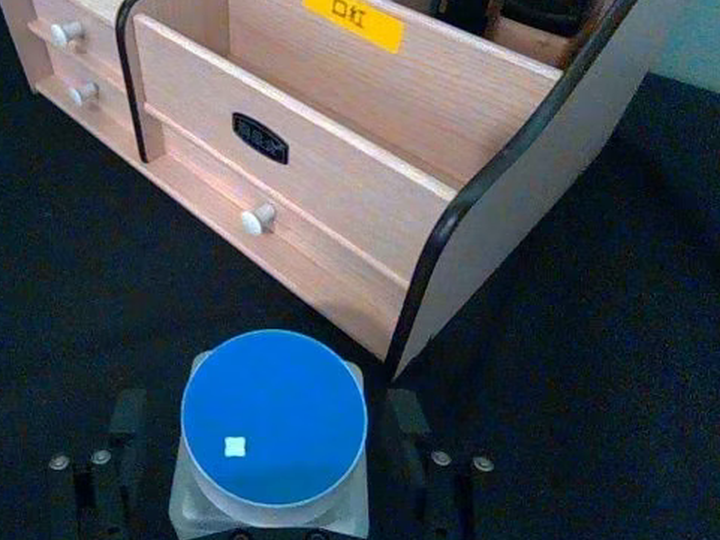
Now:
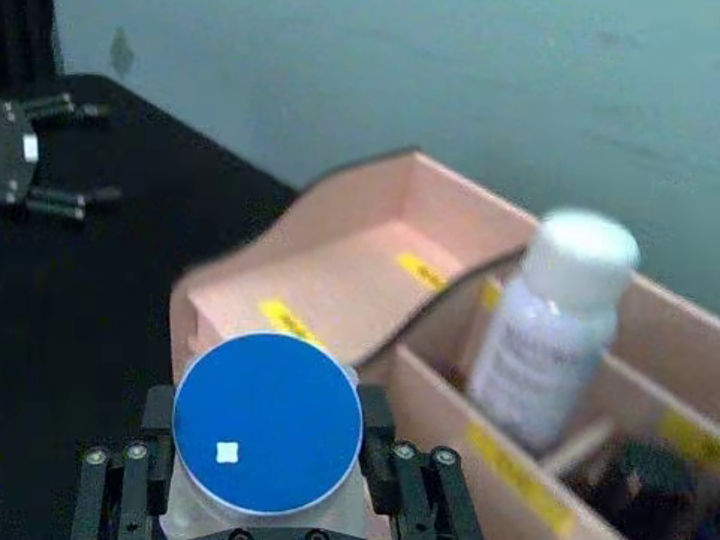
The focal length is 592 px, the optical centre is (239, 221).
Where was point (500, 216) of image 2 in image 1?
out of view
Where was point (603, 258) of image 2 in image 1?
out of view
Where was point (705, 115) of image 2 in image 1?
out of view
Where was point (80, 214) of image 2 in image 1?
out of view
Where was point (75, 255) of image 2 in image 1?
out of view
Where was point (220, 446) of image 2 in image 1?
moved
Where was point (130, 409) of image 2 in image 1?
out of view
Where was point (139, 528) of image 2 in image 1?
on the gripper
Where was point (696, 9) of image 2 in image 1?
out of view
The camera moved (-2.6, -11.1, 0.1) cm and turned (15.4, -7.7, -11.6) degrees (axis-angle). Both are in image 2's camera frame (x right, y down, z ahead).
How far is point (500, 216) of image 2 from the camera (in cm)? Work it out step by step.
In image 1: out of view, so can't triangulate
Estimated depth ≈ 34.8 cm
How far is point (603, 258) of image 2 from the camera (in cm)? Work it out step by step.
In image 1: out of view, so can't triangulate
Estimated depth ≈ 21.1 cm
